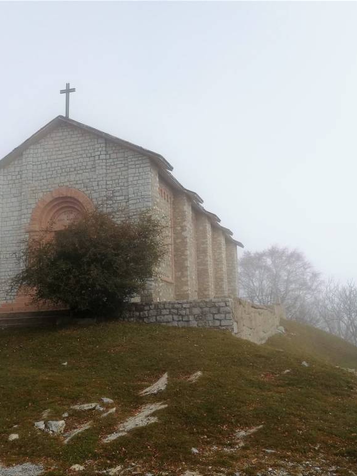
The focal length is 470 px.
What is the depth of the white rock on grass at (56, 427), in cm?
743.8
